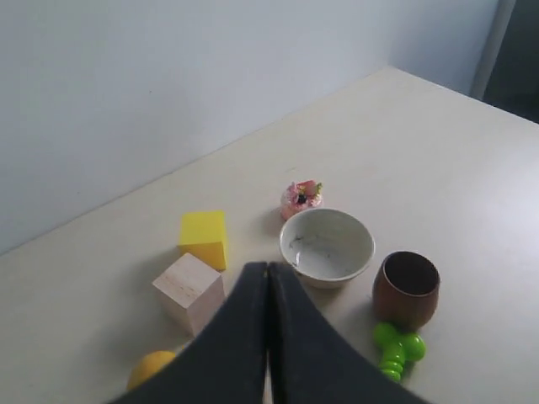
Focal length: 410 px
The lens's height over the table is 48cm.
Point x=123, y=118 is 14cm above the table.
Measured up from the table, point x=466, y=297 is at 0cm.
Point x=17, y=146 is 16cm above the table.
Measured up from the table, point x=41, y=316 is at 0cm.
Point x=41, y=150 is 14cm above the table.
